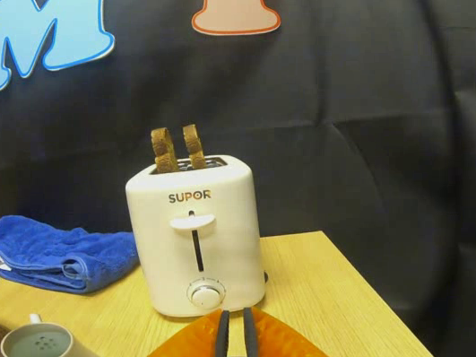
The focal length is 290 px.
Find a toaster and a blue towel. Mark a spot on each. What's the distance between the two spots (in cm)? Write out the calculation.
Toaster: at (193, 212), depth ≈ 23.3 cm
Blue towel: at (73, 261), depth ≈ 31.7 cm
Gap across the image ≈ 19.2 cm
Depth gap = 31.7 - 23.3 = 8.4 cm
Total distance = sqrt(gap across the image^2 + depth gap^2) = sqrt(19.2^2 + 8.4^2) = 21.0 cm
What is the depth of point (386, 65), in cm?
37.4
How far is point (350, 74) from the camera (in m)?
0.418
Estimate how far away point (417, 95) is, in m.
0.347
